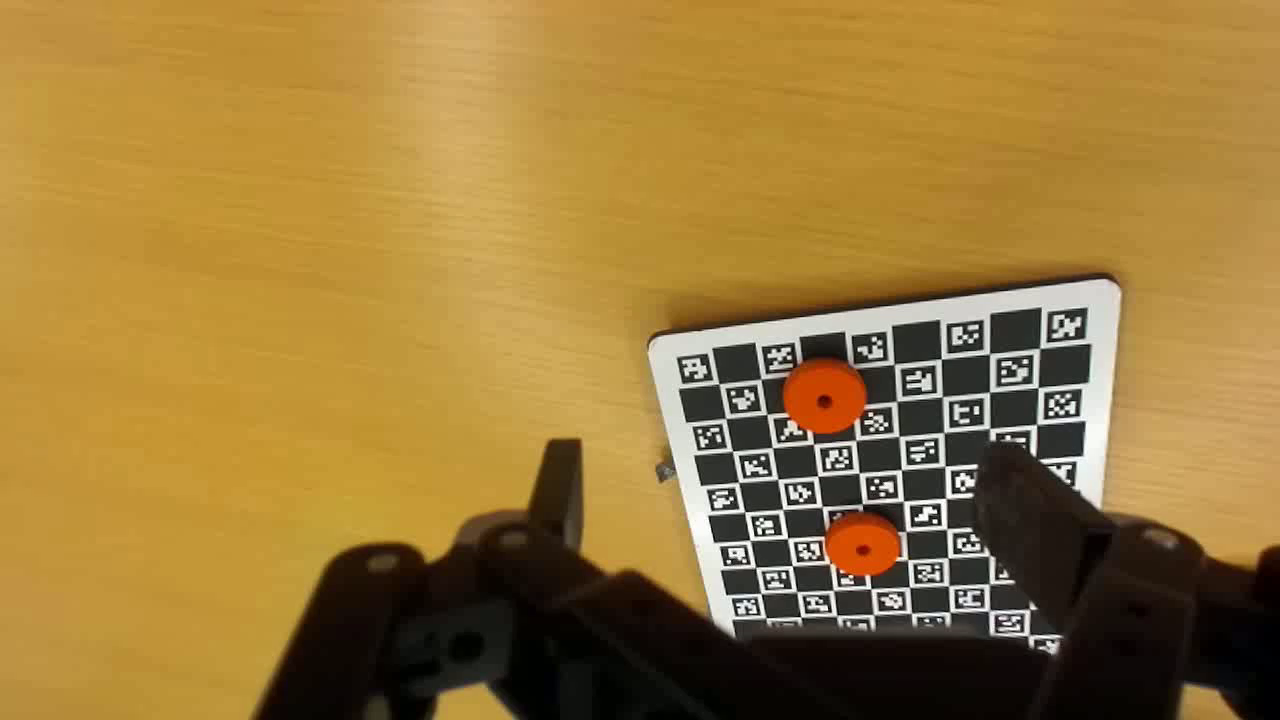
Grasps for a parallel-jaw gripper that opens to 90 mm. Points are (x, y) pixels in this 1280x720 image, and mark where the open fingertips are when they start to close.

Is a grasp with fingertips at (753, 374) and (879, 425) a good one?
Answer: Yes

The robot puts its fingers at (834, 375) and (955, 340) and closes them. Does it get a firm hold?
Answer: No

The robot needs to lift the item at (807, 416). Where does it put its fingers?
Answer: [[761, 399], [888, 384]]

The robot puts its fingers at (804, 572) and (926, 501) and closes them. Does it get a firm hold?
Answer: Yes

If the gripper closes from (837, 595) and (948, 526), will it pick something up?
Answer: No

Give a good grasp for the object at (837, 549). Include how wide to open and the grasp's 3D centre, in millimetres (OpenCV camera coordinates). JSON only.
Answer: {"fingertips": [[804, 543], [919, 532]], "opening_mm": 58, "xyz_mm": [113, 90, 381]}

